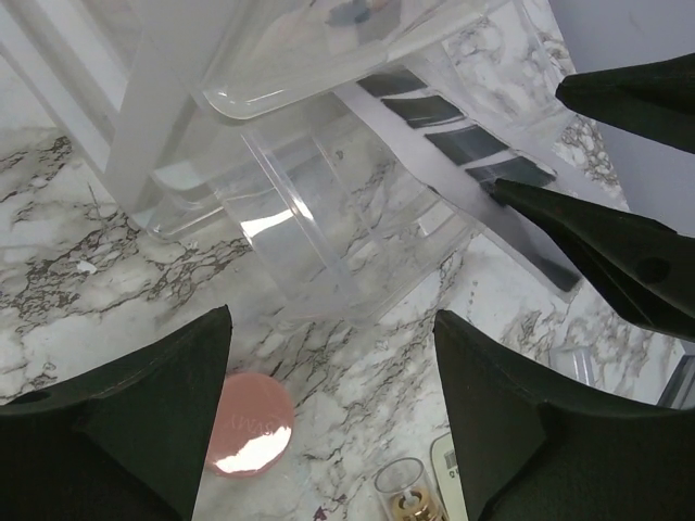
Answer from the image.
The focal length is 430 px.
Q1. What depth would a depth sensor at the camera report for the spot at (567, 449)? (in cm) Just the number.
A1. 6.0

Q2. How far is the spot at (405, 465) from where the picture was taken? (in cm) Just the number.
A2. 30.3

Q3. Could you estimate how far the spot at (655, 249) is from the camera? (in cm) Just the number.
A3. 12.1

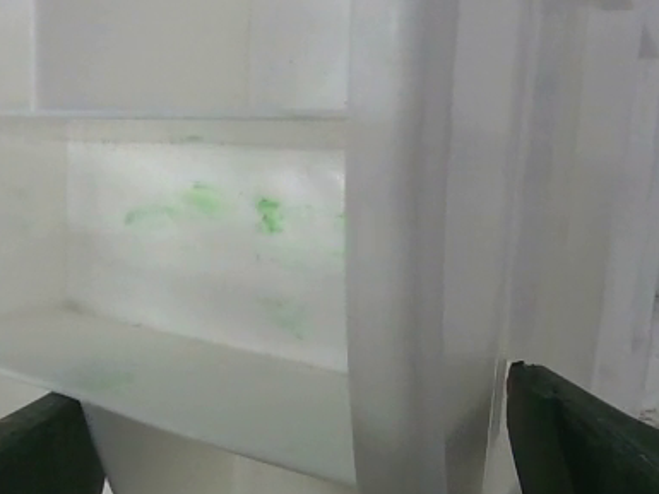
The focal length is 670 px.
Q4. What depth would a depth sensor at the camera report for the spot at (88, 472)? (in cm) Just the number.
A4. 12.6

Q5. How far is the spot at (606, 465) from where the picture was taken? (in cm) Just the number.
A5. 9.2

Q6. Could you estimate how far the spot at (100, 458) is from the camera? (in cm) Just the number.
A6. 13.1

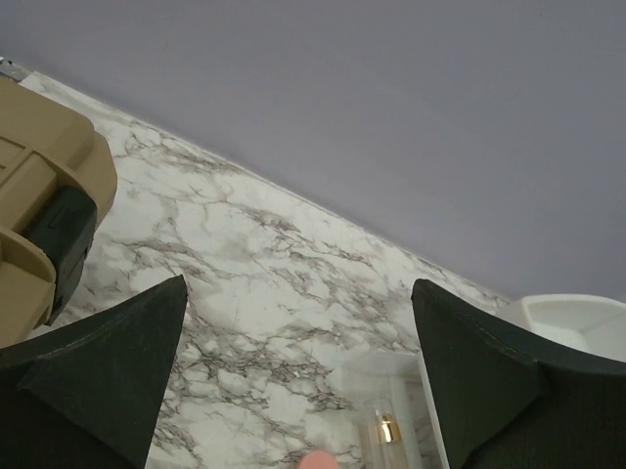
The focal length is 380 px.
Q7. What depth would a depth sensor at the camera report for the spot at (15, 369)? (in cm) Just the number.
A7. 6.5

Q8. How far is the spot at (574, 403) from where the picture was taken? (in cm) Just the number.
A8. 5.7

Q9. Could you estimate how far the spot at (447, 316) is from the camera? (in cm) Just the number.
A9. 11.1

